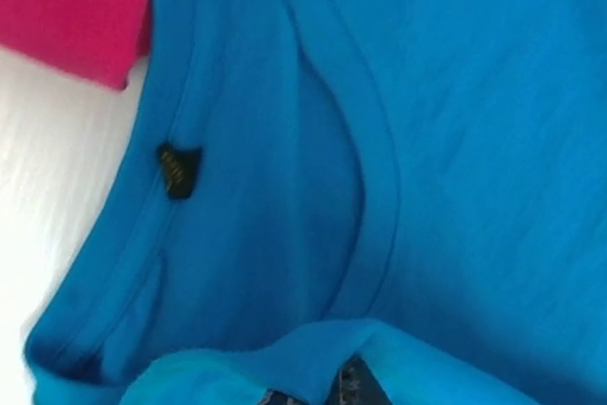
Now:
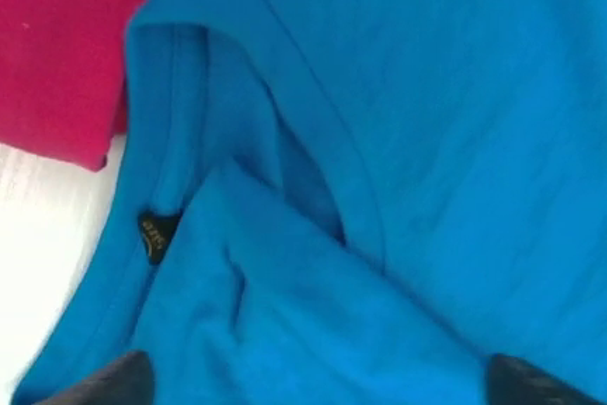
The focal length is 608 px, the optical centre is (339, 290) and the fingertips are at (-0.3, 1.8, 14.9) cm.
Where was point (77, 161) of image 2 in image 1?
[100, 79]
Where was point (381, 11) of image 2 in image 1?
out of view
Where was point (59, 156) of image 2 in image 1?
[83, 73]
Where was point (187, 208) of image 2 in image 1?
[208, 141]
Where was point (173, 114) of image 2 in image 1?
[196, 40]
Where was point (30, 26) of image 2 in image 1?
out of view
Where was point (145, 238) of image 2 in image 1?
[165, 170]
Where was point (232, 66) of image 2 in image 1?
out of view
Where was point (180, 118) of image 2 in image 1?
[203, 45]
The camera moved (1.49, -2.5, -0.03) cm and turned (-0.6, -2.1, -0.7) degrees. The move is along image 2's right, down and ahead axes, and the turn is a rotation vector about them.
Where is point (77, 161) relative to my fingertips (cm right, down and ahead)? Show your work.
Same point in image 1: (100, 79)
Lens distortion: small
Corrected for the turn = (100, 79) rotated by (0.6, 2.1, 0.7) degrees = (127, 72)
Disparity in y = 72 - 161 = -89 px
Pixels from centre = 72 - 290 = -218 px
Depth = (focal length · move down - pixels from centre · move ahead) / disparity = (608 · (-2.5) - (-218) · (-0.03)) / (-89) = (-1520 - 6.54) / (-89) = -1526.54 / (-89) = 17.2 cm
Right of the camera = (x - centre x) · depth / focal length = (77 - 339) · 17.2 / 608 = -7.4 cm
Down from the camera = (y - centre y) · depth / focal length = (161 - 290) · 17.2 / 608 = -3.6 cm
Offset = (right, down, depth) - fingertips = (-7.4, -3.6, 17.2) - (-0.3, 1.8, 14.9) = (-7.1, -5.4, 2.3) cm
Would the fingertips close on that exact spot? no
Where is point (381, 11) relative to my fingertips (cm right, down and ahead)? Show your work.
Same point in image 1: out of view, so can't triangulate
Estimated depth ≈ 19.1 cm
Right of the camera = (x - centre x) · depth / focal length = (381 - 339) · 19.1 / 608 = 1.3 cm
Down from the camera = (y - centre y) · depth / focal length = (11 - 290) · 19.1 / 608 = -8.8 cm
Offset = (right, down, depth) - fingertips = (1.3, -8.8, 19.1) - (-0.3, 1.8, 14.9) = (1.6, -10.6, 4.2) cm
Would the fingertips close on that exact spot? no
